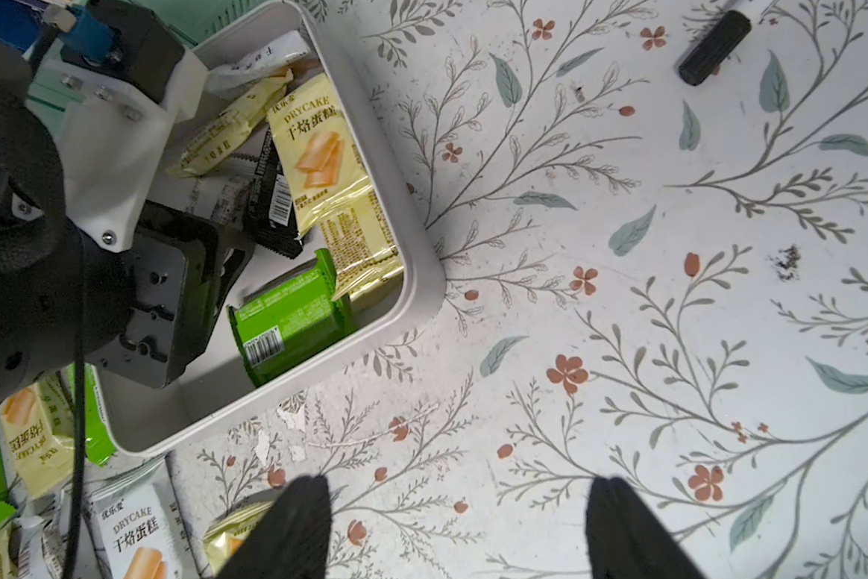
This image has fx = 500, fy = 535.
Query: If I draw an arrow from the gripper to the green packet at [288, 324], does it point left or right?
1. left
2. right
Result: 1.
Query: If the green packet at [288, 324] were pushed directly away from the centre of the photo, which way would it move in the image, right or left?
1. left
2. right
Result: 1.
